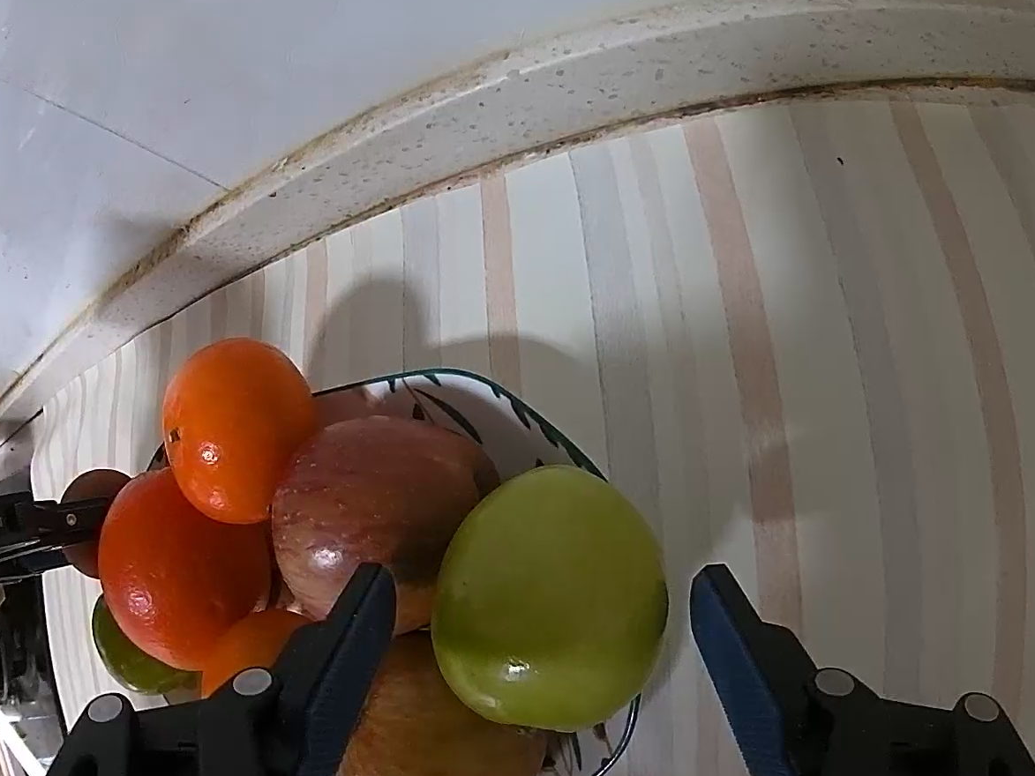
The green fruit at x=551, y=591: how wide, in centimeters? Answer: 4.9 cm.
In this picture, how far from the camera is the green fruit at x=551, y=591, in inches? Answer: 4.0 in.
